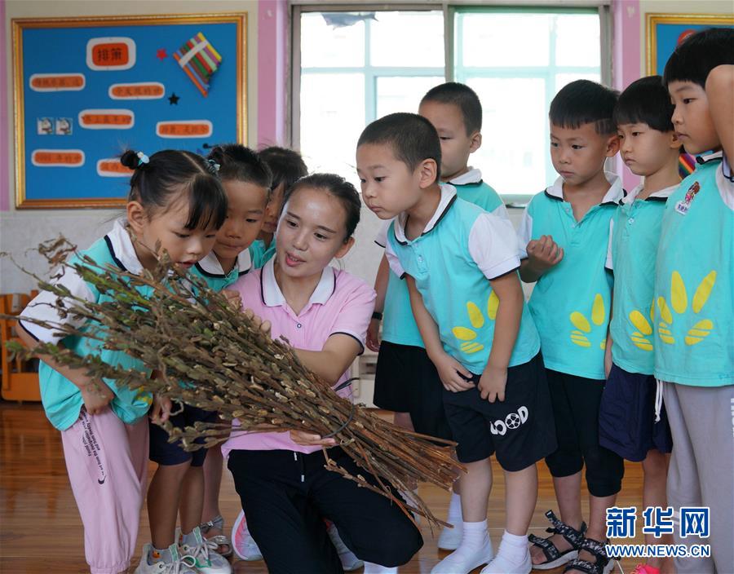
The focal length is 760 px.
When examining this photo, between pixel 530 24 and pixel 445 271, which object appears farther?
pixel 530 24

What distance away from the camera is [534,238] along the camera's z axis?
6.70 feet

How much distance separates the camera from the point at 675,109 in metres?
1.58

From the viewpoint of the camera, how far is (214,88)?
436 centimetres

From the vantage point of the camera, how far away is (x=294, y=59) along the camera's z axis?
4535 millimetres

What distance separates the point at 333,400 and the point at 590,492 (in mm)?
761

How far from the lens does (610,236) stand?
190 centimetres

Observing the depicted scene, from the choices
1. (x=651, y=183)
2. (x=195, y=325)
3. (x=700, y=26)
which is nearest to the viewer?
(x=195, y=325)

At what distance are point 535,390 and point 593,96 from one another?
2.44ft

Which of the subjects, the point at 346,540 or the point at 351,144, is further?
the point at 351,144

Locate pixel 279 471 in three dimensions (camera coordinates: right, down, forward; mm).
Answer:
(-208, 438, 1808)

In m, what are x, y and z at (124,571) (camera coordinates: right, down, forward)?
(-0.53, 0.63, 1.68)

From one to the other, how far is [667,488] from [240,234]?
1150 millimetres

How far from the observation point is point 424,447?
1784 millimetres

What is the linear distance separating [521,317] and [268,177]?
2.43 feet

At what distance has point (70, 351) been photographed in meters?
1.37

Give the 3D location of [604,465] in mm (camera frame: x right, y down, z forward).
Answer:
(598, 451, 1920)

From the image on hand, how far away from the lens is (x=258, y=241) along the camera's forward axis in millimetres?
2236

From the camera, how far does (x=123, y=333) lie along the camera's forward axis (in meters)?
1.44

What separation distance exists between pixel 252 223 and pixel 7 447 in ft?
6.72

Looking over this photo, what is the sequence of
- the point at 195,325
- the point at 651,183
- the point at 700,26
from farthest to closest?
1. the point at 700,26
2. the point at 651,183
3. the point at 195,325

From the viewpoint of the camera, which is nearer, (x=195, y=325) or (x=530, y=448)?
(x=195, y=325)

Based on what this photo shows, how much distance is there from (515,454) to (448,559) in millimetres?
321
